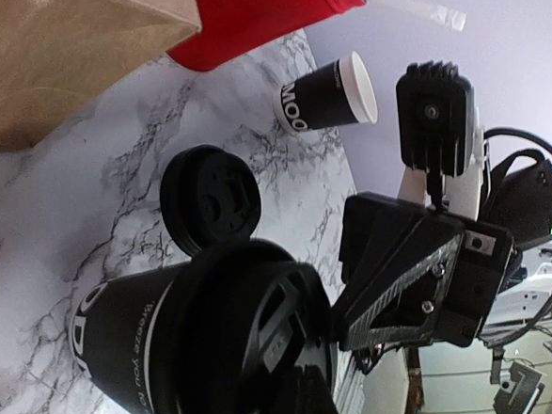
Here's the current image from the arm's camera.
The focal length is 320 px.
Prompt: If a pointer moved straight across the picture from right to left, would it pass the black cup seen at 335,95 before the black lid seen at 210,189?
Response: yes

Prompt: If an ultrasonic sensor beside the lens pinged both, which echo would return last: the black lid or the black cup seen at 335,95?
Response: the black cup

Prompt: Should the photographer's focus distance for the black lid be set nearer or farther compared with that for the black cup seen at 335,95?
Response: nearer

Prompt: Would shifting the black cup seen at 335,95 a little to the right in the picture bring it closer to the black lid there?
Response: no

